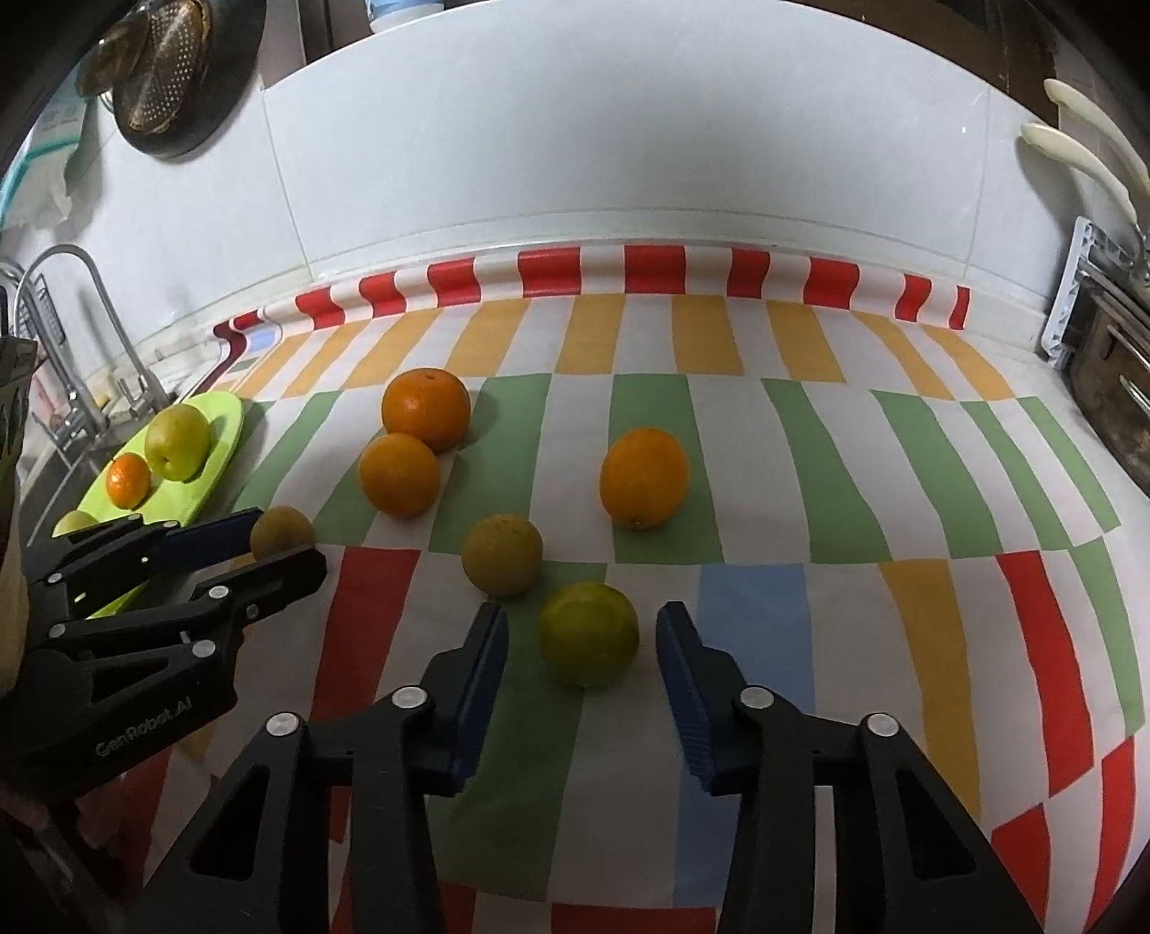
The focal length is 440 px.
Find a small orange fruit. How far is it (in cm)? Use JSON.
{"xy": [645, 475], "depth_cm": 14.5}
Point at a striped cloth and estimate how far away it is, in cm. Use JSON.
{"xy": [900, 530], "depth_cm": 14.5}
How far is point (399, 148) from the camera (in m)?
0.23
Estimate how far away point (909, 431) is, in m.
0.18
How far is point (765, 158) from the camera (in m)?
0.22
